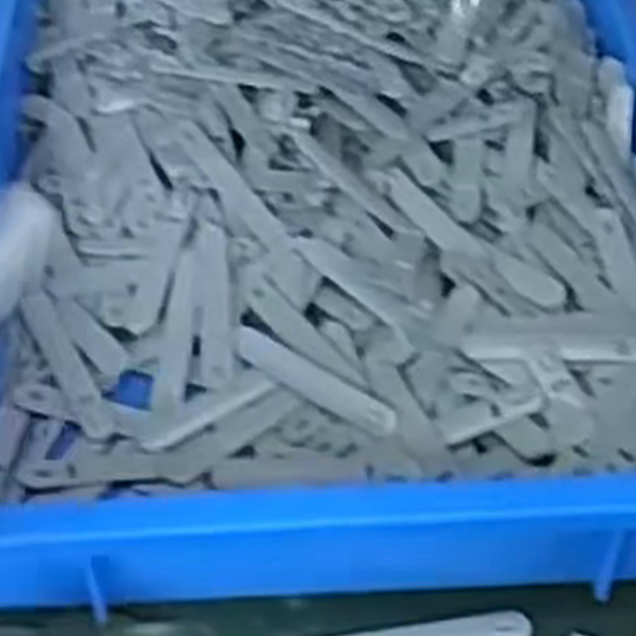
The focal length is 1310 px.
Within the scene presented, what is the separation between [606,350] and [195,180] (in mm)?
235

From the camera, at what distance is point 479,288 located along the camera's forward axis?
0.626 meters

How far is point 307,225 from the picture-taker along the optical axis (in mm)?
677

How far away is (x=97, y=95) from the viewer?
0.742 meters

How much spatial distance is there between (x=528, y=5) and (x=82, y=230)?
11.59 inches

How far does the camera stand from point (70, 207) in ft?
2.269

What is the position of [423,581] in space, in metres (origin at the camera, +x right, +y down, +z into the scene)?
(0.044, 0.109, 0.542)

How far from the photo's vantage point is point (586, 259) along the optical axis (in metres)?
0.638

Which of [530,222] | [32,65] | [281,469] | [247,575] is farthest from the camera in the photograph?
[32,65]

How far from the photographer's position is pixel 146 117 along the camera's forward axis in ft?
2.371

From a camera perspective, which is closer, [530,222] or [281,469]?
[281,469]

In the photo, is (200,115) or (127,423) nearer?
(127,423)

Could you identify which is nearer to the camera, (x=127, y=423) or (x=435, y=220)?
(x=127, y=423)

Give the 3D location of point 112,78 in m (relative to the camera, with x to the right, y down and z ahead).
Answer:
(-0.117, -0.136, 0.751)

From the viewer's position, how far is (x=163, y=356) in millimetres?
631

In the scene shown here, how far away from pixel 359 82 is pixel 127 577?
337 millimetres

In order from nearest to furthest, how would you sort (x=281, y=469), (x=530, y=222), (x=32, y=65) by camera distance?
1. (x=281, y=469)
2. (x=530, y=222)
3. (x=32, y=65)

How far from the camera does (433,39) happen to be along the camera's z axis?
74.3 cm

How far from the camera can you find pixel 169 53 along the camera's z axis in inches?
29.97

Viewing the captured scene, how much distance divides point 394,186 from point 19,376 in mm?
218

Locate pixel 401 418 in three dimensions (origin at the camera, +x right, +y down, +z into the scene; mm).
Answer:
(38, 45, 591)

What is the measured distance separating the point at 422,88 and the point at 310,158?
0.275 feet

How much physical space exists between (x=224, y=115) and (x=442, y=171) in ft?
0.404
